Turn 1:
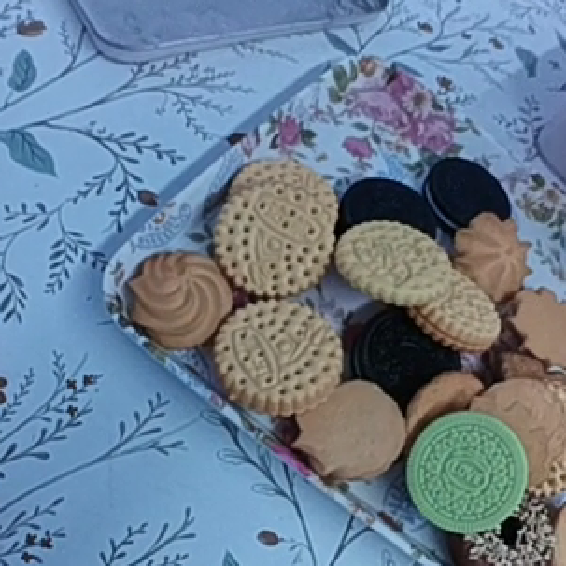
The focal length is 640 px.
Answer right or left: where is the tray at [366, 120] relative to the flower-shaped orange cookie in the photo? left
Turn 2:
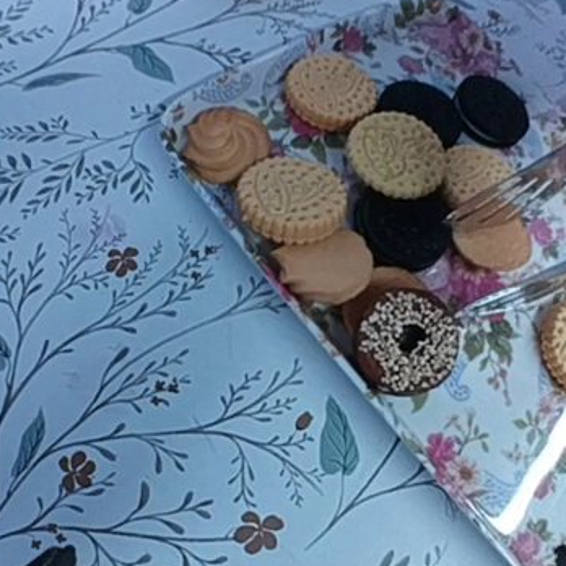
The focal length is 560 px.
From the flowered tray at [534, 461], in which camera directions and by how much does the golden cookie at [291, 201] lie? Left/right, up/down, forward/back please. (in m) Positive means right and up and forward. (-0.113, 0.117, -0.010)
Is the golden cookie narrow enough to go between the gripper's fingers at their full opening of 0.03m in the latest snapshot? no
